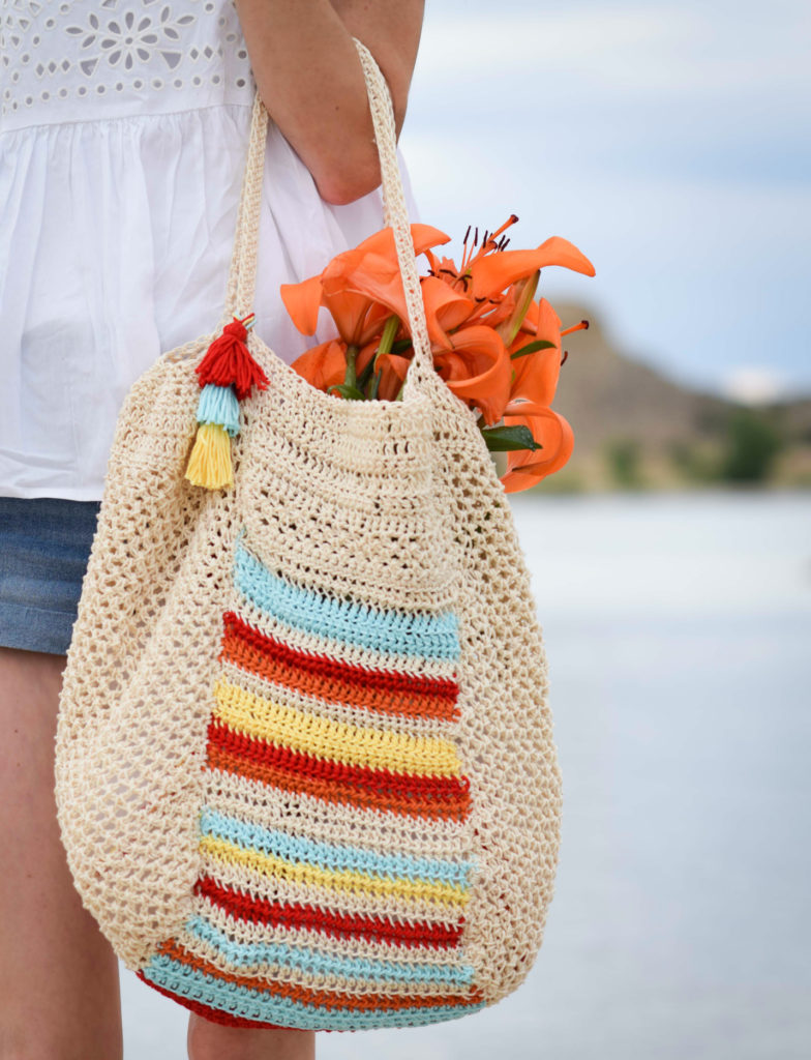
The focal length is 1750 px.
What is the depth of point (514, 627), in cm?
129.4
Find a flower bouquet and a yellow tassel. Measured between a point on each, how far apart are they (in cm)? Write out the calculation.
Flower bouquet: at (459, 331), depth ≈ 129.5 cm
Yellow tassel: at (211, 458), depth ≈ 122.2 cm
Offset across the image ≈ 20.0 cm
Depth offset = 129.5 - 122.2 = 7.3 cm
Total distance = sqrt(offset across the image^2 + depth offset^2) = sqrt(20.0^2 + 7.3^2) = 21.3 cm
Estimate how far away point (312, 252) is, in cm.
134.6
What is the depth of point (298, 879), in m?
1.208
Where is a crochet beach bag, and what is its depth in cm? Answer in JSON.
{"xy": [307, 695], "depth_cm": 122.5}
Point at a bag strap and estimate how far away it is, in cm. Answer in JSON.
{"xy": [392, 218], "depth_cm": 130.0}
